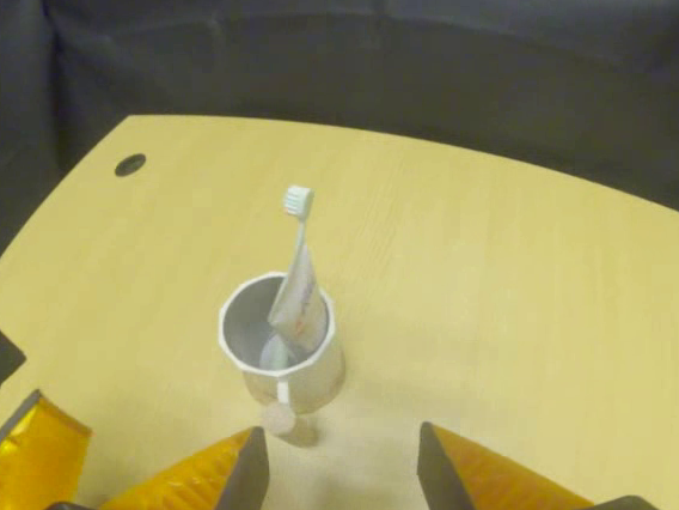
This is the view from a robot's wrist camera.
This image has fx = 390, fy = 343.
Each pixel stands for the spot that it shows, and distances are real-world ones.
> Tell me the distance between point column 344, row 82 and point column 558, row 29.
approximately 0.344 meters
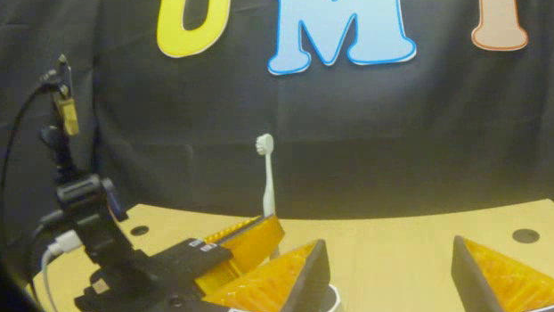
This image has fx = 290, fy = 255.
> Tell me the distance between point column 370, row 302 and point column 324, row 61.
approximately 0.516 meters
